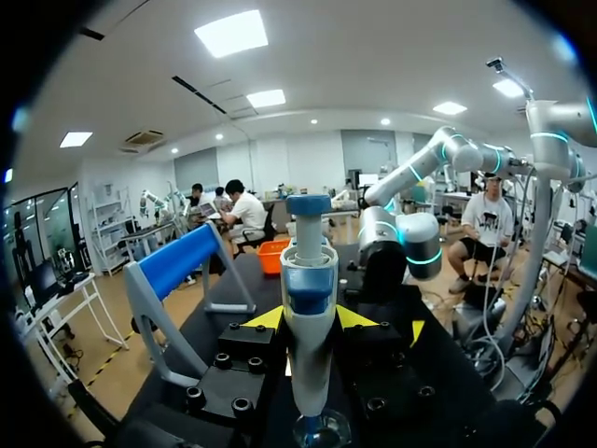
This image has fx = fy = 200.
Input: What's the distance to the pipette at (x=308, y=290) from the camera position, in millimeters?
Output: 77 mm
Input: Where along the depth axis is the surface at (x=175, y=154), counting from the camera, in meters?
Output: 4.685 m
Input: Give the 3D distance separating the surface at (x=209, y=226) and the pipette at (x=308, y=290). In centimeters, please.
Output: 44.8 cm
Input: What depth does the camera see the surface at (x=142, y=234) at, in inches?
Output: 86.5 in
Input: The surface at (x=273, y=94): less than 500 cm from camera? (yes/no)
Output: yes
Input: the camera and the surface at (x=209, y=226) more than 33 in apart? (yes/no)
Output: no
